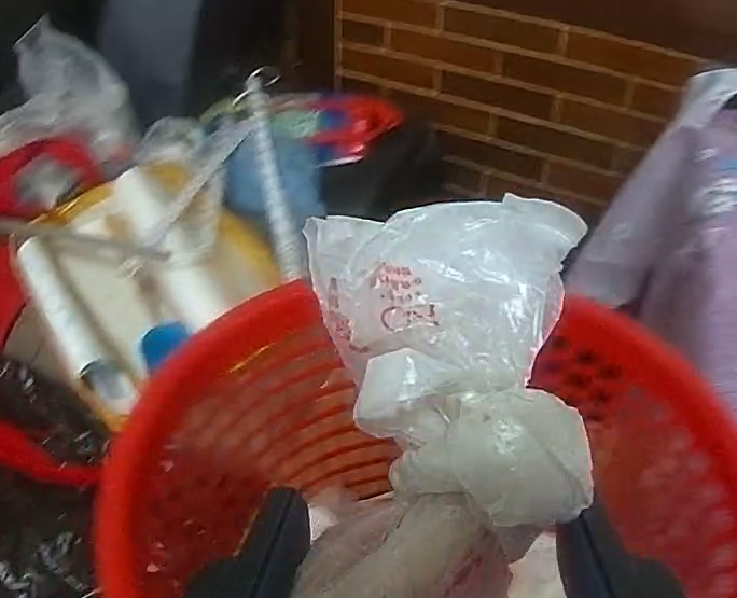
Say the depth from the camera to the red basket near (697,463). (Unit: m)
0.206m
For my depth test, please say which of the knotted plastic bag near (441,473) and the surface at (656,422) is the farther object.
the surface at (656,422)
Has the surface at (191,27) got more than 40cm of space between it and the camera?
yes
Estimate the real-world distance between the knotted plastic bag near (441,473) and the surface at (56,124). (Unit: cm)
83.5cm
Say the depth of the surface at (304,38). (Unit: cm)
112.1cm
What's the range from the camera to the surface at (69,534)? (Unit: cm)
52.6cm
